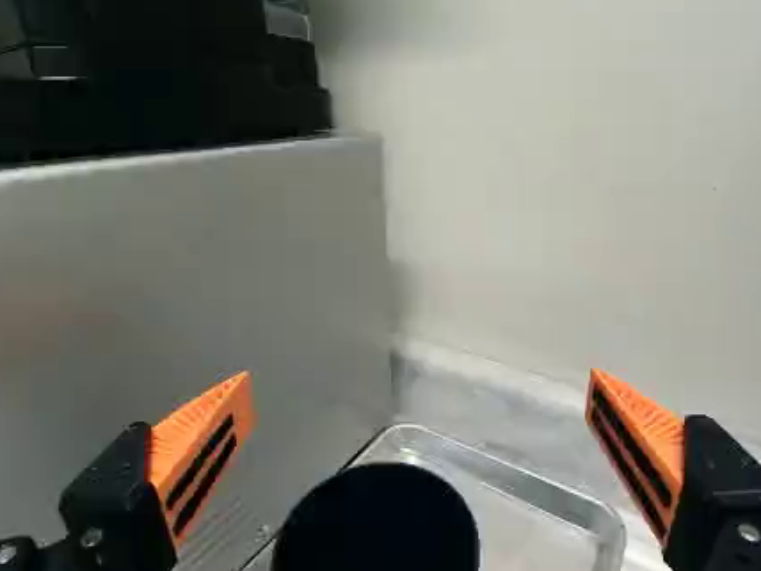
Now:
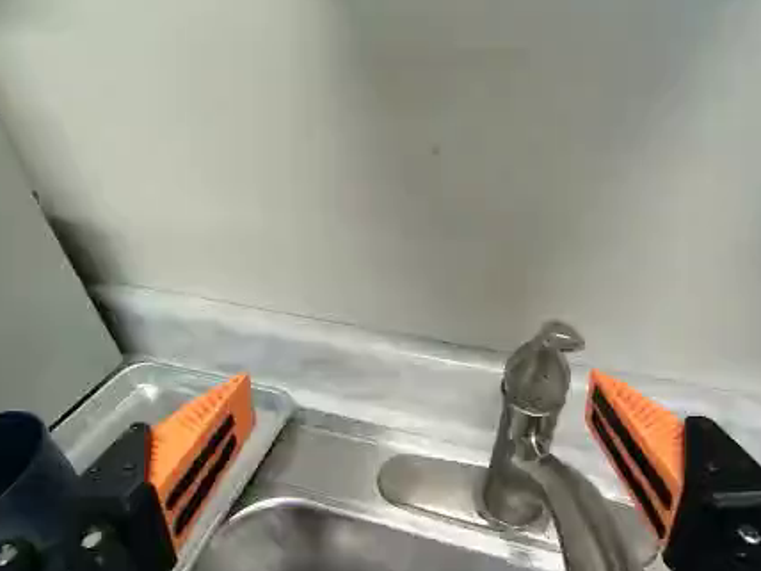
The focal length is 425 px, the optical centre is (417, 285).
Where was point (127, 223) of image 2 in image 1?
[437, 264]
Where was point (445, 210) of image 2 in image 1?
out of view
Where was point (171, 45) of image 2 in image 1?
[598, 65]
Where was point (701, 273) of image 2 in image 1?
out of view
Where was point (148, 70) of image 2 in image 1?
[551, 95]
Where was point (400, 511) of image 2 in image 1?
out of view
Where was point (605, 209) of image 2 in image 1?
out of view
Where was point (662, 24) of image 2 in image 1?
out of view
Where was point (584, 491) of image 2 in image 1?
out of view
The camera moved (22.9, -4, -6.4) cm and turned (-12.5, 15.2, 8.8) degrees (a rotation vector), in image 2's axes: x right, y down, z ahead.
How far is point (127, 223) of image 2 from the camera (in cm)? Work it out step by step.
Match in image 1: (437, 264)
Lens distortion: small
With the camera's turn undone = (437, 264) rotated by (12.5, -15.2, -8.8) degrees = (310, 173)
Parallax in x = 310 - 127 = 183 px
Pixels from centre = 310 - 417 = -107 px
Depth = (focal length · move right - pixels from centre · move ahead) / parallax = (425 · 22.9 - (-107) · (-6.4)) / 183 = (9732.5 - 684.8) / 183 = 9047.7 / 183 = 49.4 cm
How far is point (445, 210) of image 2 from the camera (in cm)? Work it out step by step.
Match in image 1: out of view, so can't triangulate
Depth by eye ≈ 37.4 cm
